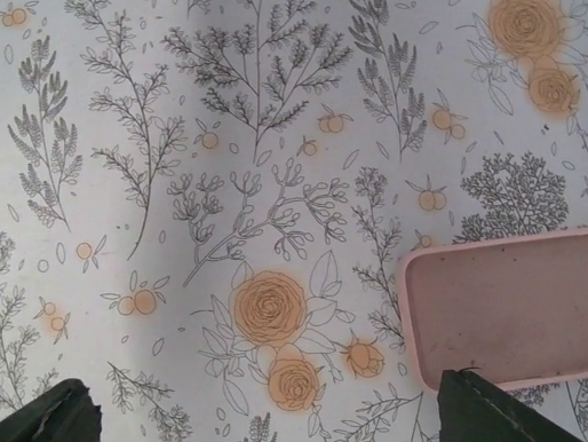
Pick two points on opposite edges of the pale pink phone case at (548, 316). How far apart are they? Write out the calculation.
Real size ≈ 7.7 cm
Edge pixels: (538, 235), (557, 381)
Size in the image = sqrt((557 - 538)^2 + (381 - 235)^2) = 147 px
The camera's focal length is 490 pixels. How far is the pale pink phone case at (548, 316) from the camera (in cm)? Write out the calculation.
Depth = focal length * real size / size in the image = 490 * 7.7 / 147 = 25.7 cm
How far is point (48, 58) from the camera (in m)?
0.273
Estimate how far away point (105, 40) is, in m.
0.276
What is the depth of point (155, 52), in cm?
27.6
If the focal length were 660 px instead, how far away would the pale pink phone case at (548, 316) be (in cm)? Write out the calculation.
Depth = focal length * real size / size in the image = 660 * 7.7 / 147 = 34.6 cm
